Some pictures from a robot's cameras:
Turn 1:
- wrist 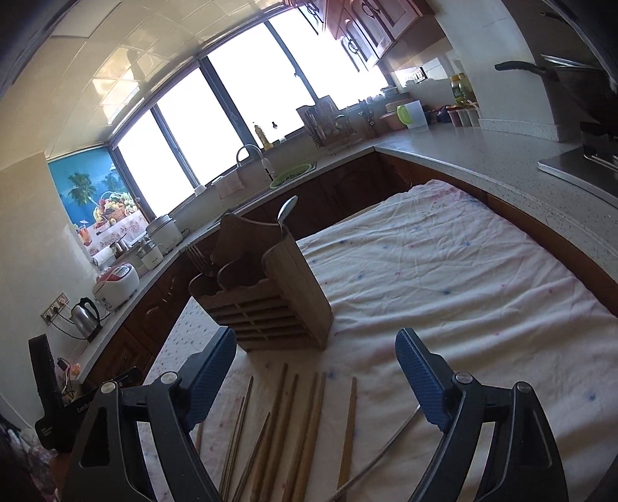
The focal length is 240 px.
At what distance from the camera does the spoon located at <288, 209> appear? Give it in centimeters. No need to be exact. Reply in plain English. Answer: The range from the camera to the spoon located at <288, 209> is 25 cm.
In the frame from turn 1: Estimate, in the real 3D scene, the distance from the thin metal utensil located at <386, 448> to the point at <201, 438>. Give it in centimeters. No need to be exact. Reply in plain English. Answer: Between the thin metal utensil located at <386, 448> and the point at <201, 438>, the distance is 24 cm.
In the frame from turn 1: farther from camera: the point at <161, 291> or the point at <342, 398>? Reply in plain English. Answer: As for the point at <161, 291> and the point at <342, 398>, the farther away is the point at <161, 291>.
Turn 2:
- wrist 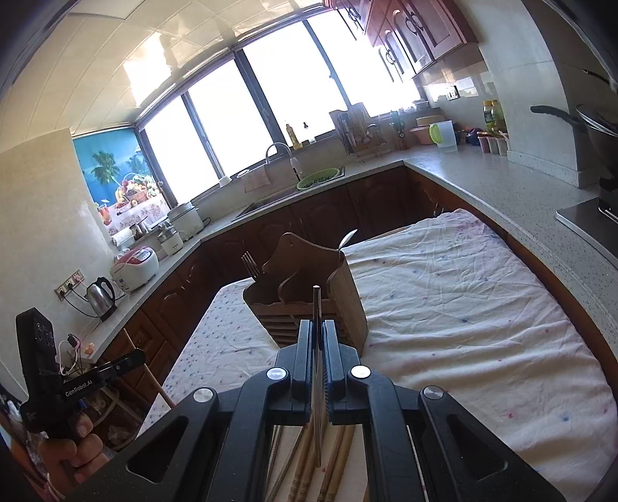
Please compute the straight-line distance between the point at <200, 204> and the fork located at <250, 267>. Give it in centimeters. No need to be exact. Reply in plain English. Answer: Measured in 3D, the distance from the point at <200, 204> to the fork located at <250, 267> is 204 cm.
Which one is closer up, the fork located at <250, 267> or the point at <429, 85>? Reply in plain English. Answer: Of the point at <429, 85> and the fork located at <250, 267>, the one nearer the lens is the fork located at <250, 267>.
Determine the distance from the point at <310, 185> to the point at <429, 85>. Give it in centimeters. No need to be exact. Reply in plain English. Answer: As the crow flies, the point at <310, 185> to the point at <429, 85> is 132 cm.
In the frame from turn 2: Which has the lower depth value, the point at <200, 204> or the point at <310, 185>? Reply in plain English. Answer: The point at <200, 204> and the point at <310, 185> differ in depth, and the closer of them is the point at <310, 185>.
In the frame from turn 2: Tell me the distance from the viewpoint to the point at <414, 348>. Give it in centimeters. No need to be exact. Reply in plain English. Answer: The scene depth at the point at <414, 348> is 30 cm.
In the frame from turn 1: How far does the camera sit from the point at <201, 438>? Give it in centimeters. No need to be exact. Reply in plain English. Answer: The scene depth at the point at <201, 438> is 23 cm.
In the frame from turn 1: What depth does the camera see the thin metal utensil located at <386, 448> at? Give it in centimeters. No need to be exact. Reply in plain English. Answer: Looking through the camera, the thin metal utensil located at <386, 448> is about 15 cm away.
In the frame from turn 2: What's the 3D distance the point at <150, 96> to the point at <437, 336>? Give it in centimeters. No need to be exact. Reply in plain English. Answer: The 3D distance between the point at <150, 96> and the point at <437, 336> comes to 281 cm.
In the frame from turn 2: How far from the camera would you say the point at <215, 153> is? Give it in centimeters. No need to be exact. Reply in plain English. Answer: The range from the camera to the point at <215, 153> is 195 cm.
